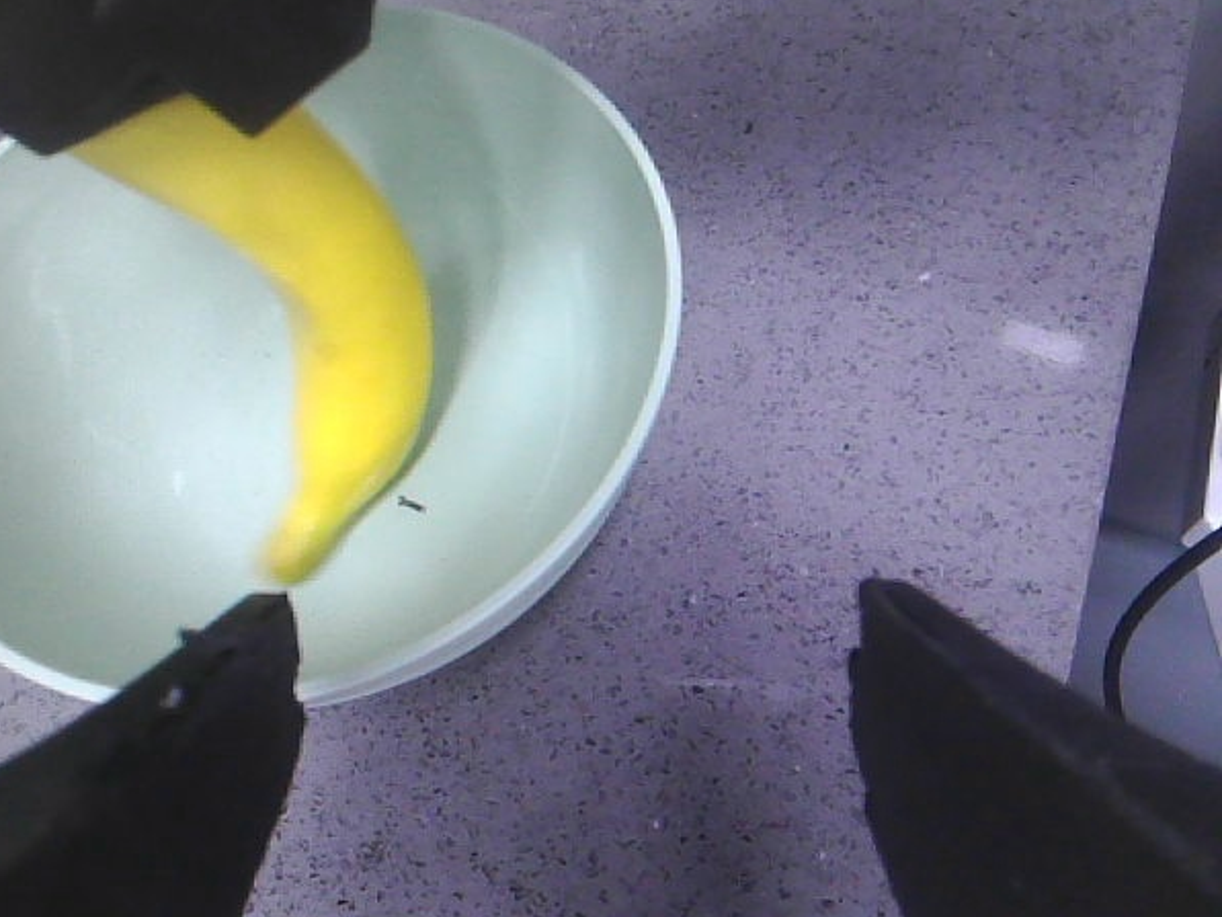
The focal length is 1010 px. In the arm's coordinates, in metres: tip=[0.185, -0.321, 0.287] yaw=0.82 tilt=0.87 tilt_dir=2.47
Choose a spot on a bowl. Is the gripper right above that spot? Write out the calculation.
Bowl: at (546, 232)
Going straight down, the gripper lands at: (595, 867)
Gap right in the picture ≈ -0.015 m
Gap up in the picture ≈ 0.168 m
Picture right, in the arm's axes = (cos(yaw), sin(yaw)) = (cos(0.82), sin(0.82)) = (0.682, 0.731)
Picture up, in the arm's axes = (-sin(yaw), cos(yaw)) = (-0.731, 0.682)
Move = gap right * picture right + gap up * picture up = -0.015 * (0.682, 0.731) + 0.168 * (-0.731, 0.682) = (-0.133, 0.104) m
Target = tip + move = (0.185, -0.321) + (-0.133, 0.104) = (0.052, -0.217) m
Length of the move = sqrt((-0.133)^2 + 0.104^2) = 0.169 m
Lined up (within 0.02 m)? 0.169 >= 0.02, so no
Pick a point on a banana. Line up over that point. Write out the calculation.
Banana: at (353, 316)
Going straight down, the gripper lands at: (595, 867)
Gap right in the picture ≈ -0.063 m
Gap up in the picture ≈ 0.123 m
Picture right, in the arm's axes = (cos(yaw), sin(yaw)) = (cos(0.82), sin(0.82)) = (0.682, 0.731)
Picture up, in the arm's axes = (-sin(yaw), cos(yaw)) = (-0.731, 0.682)
Move = gap right * picture right + gap up * picture up = -0.063 * (0.682, 0.731) + 0.123 * (-0.731, 0.682) = (-0.133, 0.038) m
Target = tip + move = (0.185, -0.321) + (-0.133, 0.038) = (0.052, -0.283) m
Length of the move = sqrt((-0.133)^2 + 0.038^2) = 0.138 m
Lined up before the move (within 0.02 m)? 0.138 >= 0.02, so no
